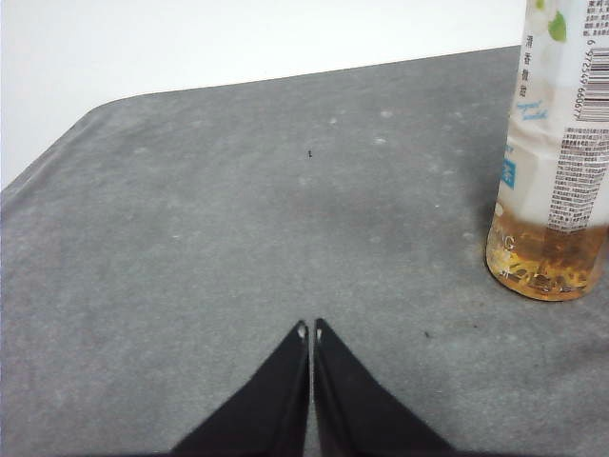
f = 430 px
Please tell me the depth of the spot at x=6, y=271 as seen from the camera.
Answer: Approx. 0.353 m
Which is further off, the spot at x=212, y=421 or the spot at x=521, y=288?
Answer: The spot at x=521, y=288
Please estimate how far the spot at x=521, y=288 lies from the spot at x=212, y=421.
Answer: Approx. 0.222 m
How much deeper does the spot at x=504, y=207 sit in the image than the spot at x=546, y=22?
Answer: Approx. 0.065 m
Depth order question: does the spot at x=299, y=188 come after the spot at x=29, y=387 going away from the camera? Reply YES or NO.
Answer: YES
